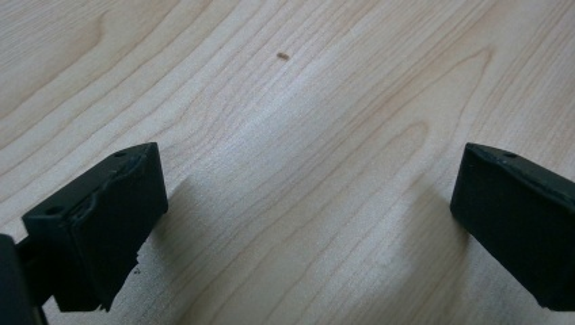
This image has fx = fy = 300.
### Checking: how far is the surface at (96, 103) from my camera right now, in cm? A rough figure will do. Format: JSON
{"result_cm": 11}

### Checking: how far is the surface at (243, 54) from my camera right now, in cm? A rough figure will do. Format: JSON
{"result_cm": 12}

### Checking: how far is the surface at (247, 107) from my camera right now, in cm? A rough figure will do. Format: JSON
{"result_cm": 11}

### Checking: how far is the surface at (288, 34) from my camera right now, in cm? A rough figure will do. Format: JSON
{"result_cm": 12}

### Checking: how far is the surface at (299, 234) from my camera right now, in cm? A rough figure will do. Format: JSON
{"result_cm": 9}

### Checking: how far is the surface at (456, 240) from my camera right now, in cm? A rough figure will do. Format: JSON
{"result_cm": 9}

